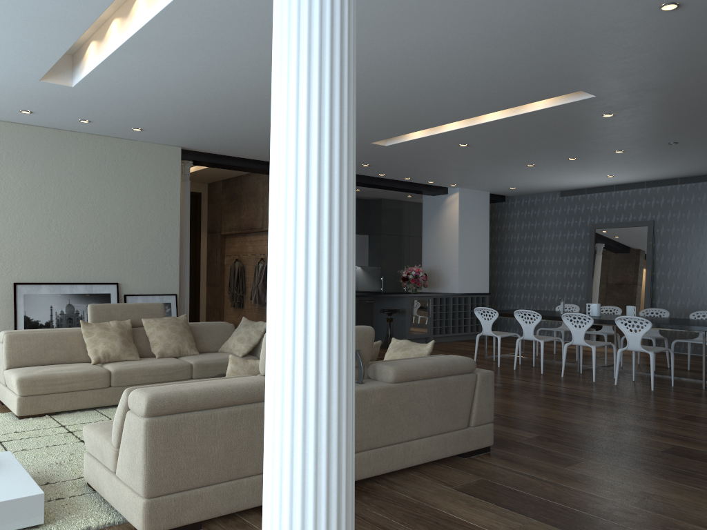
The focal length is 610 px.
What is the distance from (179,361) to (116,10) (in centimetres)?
325

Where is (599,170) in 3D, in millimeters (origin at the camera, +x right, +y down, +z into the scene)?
(3946, -1522, 9816)

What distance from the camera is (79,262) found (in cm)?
754

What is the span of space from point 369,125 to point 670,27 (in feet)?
11.4

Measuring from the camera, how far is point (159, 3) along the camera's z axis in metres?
4.05

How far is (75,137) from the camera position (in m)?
7.51

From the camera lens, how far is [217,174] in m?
10.7

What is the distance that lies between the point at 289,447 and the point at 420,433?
3.00m

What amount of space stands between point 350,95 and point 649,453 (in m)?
4.25

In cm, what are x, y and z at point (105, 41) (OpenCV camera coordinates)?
(-201, -181, 495)

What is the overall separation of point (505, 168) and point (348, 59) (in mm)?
9033

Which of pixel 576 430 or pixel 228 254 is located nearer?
pixel 576 430

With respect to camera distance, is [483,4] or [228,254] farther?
[228,254]

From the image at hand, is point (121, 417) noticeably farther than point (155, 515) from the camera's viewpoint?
Yes

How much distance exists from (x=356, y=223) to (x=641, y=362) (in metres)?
6.67

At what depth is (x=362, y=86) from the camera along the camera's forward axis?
18.4 ft

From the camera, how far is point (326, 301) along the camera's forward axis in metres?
1.12

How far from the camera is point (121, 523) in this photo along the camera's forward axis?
3.09m

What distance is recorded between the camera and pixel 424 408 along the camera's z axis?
13.1ft

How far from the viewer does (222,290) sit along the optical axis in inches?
447

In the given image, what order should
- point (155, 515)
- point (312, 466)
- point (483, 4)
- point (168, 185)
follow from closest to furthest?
point (312, 466) → point (155, 515) → point (483, 4) → point (168, 185)

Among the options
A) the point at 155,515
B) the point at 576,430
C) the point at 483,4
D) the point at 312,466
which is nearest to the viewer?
the point at 312,466

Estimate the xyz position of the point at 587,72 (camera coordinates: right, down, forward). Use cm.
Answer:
(196, -162, 514)
